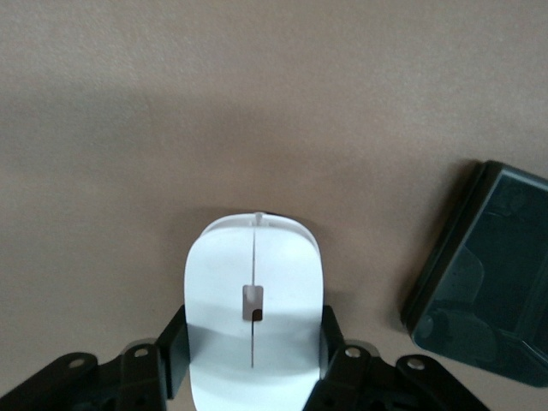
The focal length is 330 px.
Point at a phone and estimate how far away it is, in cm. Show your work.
Pixel: (484, 273)
Edge pixels: (470, 364), (532, 175)
Size in the image = √((532 - 470)² + (364 - 175)²) = 199 px
True size ≈ 8.4 cm
Depth = focal length · true size / size in the image = 330 · 8.4 / 199 = 13.9 cm
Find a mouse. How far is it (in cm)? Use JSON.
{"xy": [252, 317], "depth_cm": 13.5}
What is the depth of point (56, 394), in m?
0.093
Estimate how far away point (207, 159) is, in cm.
13.9
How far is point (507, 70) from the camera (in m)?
0.125
